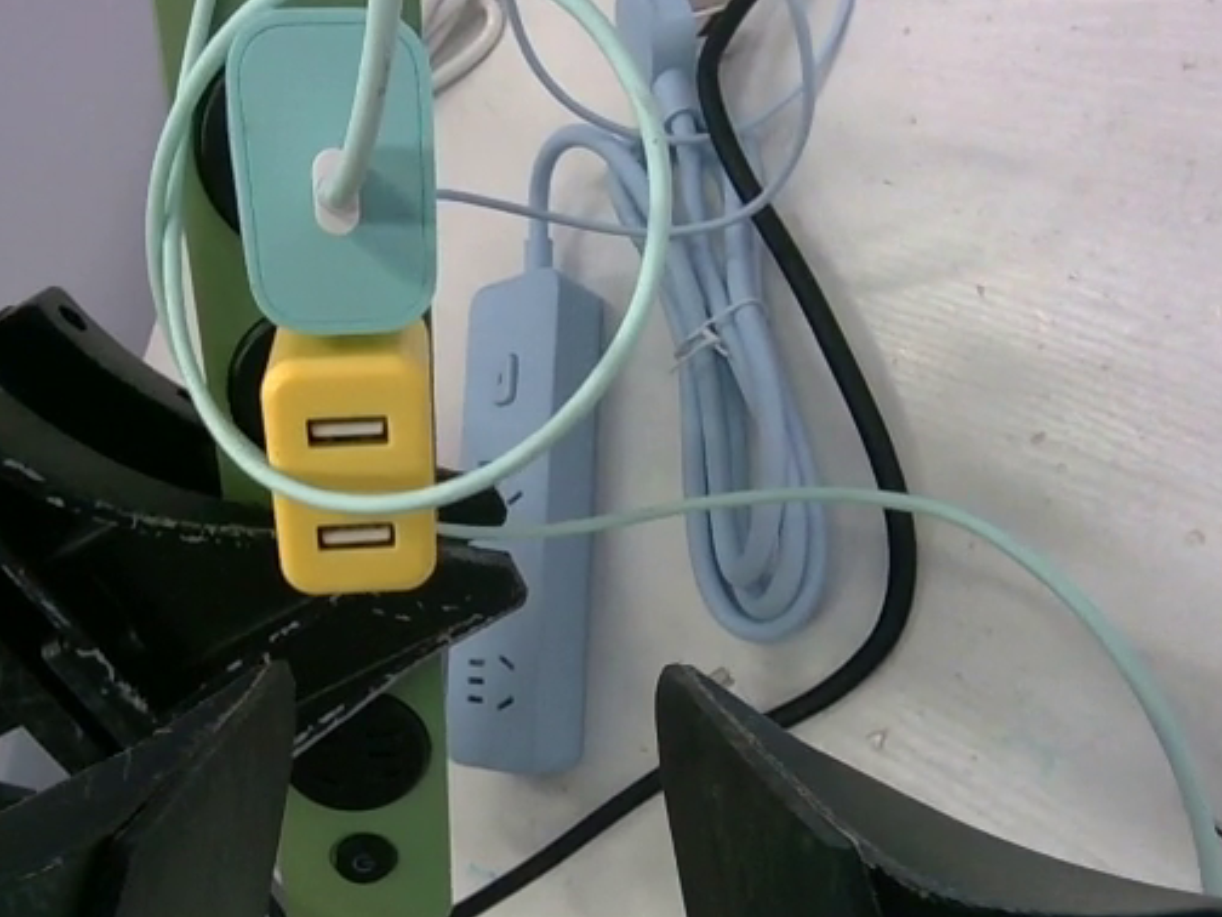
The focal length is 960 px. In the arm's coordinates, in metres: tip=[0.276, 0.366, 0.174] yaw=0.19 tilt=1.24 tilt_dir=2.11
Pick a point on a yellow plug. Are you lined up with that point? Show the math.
Yellow plug: at (347, 399)
Going straight down, the gripper lands at: (891, 724)
Offset right in the picture ≈ 0.000 m
Offset up in the picture ≈ 0.041 m
Picture right, in the arm's axes = (cos(yaw), sin(yaw)) = (cos(0.19), sin(0.19)) = (0.982, 0.189)
Picture up, in the arm's axes = (-sin(yaw), cos(yaw)) = (-0.189, 0.982)
Move = offset right * picture right + offset up * picture up = 0.000 * (0.982, 0.189) + 0.041 * (-0.189, 0.982) = (-0.008, 0.040) m
Target = tip + move = (0.276, 0.366) + (-0.008, 0.040) = (0.268, 0.406) m
Length of the move = sqrt((-0.008)^2 + 0.040^2) = 0.041 m
Lined up (within 0.02 m)? 0.041 >= 0.02, so no
